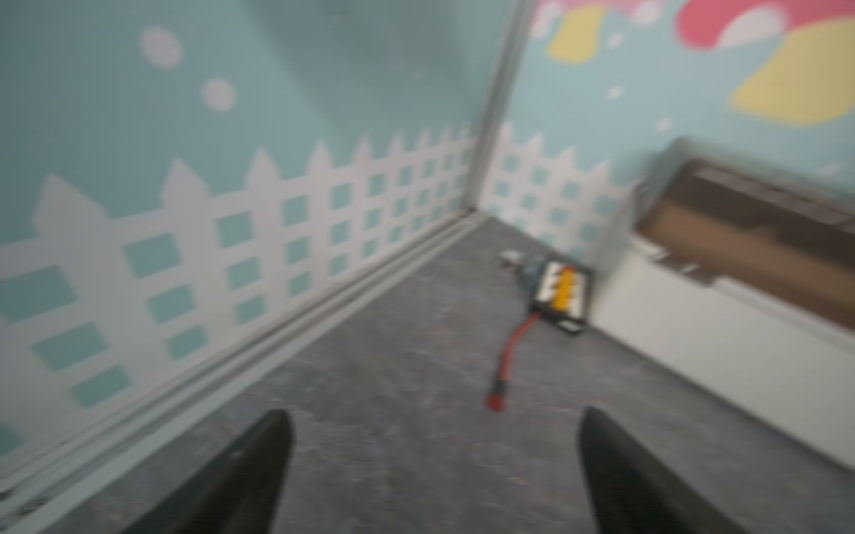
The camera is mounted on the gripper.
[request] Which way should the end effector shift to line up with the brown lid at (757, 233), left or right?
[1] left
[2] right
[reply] [2] right
